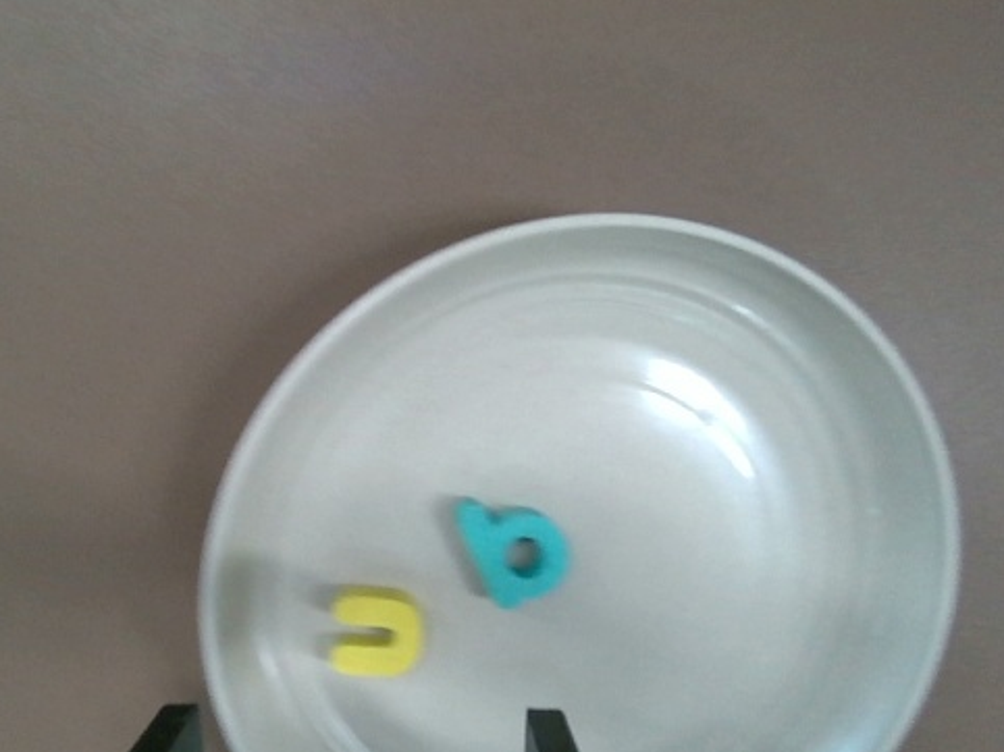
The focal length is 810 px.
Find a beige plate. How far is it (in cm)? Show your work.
Pixel: (749, 578)
Edges: (205, 670), (944, 448)
Apparent span = √((944 − 205)² + (670 − 448)²) = 772 px
Real span ≈ 19.7 cm
Depth = focal length × real span / apparent span = 810 × 19.7 / 772 = 20.7 cm
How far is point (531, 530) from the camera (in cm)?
21.6
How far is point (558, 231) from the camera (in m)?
0.185
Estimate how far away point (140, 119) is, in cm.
19.5
